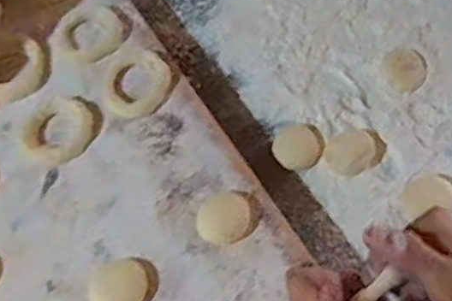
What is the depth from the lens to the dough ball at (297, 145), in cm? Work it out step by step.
Edges: (271, 147), (323, 147)
Physical size across the line of sight: about 4.9 cm
Size in the image = 323 - 271 = 52 px
Focal length: about 630 px
Depth = focal length * physical size / size in the image = 630 * 4.9 / 52 = 59.4 cm
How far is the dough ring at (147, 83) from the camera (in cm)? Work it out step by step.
Edges: (105, 82), (176, 82)
Physical size across the line of sight: about 6.5 cm
Size in the image = 176 - 105 = 71 px
Depth = focal length * physical size / size in the image = 630 * 6.5 / 71 = 57.7 cm
